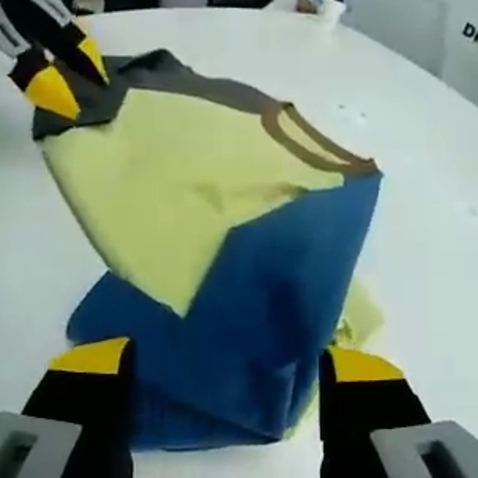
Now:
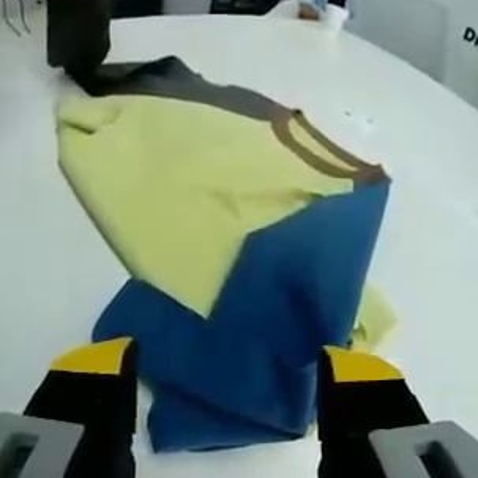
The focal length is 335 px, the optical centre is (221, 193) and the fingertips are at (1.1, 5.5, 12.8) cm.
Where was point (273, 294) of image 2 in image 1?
[254, 291]
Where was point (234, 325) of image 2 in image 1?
[212, 323]
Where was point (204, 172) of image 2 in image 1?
[189, 166]
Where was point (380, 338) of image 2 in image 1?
[366, 338]
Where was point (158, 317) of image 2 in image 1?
[133, 315]
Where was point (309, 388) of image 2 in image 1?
[287, 390]
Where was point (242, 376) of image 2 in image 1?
[217, 376]
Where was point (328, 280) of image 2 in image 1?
[313, 276]
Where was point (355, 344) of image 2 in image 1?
[340, 344]
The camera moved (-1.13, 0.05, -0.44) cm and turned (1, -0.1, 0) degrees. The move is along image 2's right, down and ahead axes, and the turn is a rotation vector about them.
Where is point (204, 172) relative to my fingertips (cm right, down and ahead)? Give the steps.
In image 1: (189, 166)
Lens distortion: small
Without the rotation = (189, 166) rotated by (-1, 0.1, 0) degrees = (190, 172)
Shift in x = 190 - 204 = -14 px
Pixels from centre = 190 - 221 = -31 px
Depth = (focal length · move right - pixels from centre · move ahead) / shift = (335 · (-1.13) - (-31) · (-0.44)) / (-14) = (-378.55 - 13.64) / (-14) = -392.19 / (-14) = 28.0 cm
Right of the camera = (x - centre x) · depth / focal length = (204 - 221) · 28.0 / 335 = -1.4 cm
Down from the camera = (y - centre y) · depth / focal length = (172 - 193) · 28.0 / 335 = -1.8 cm
Offset = (right, down, depth) - fingertips = (-1.4, -1.8, 28.0) - (1.1, 5.5, 12.8) = (-2.5, -7.3, 15.2) cm
Between the fingers? no
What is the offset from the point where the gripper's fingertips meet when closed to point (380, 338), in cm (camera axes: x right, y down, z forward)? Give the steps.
In image 1: (366, 338)
Lens distortion: too large to triangulate
Depth by eye ≈ 18.7 cm
Right of the camera ≈ 10.5 cm
Down from the camera ≈ 9.5 cm
Offset = (right, down, depth) - fingertips = (10.5, 9.5, 18.7) - (1.1, 5.5, 12.8) = (9.4, 4.0, 5.9) cm
Between the fingers? no
